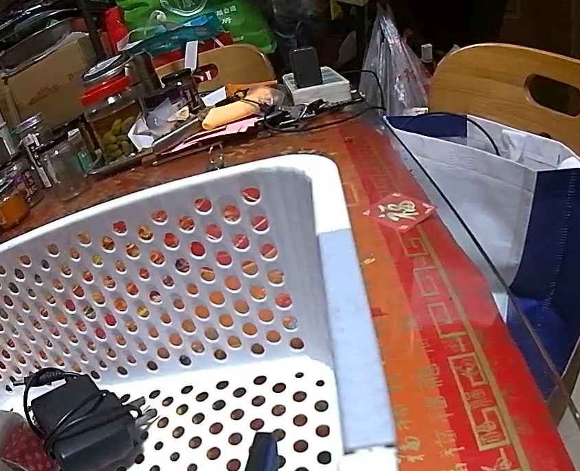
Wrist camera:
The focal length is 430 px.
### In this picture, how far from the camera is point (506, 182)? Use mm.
437 mm.

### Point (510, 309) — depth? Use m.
0.257 m.

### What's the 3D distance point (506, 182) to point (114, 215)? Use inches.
16.1 in.

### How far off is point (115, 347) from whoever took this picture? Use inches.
9.4 in.

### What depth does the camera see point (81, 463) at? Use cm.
18.2 cm.

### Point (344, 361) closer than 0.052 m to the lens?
No.

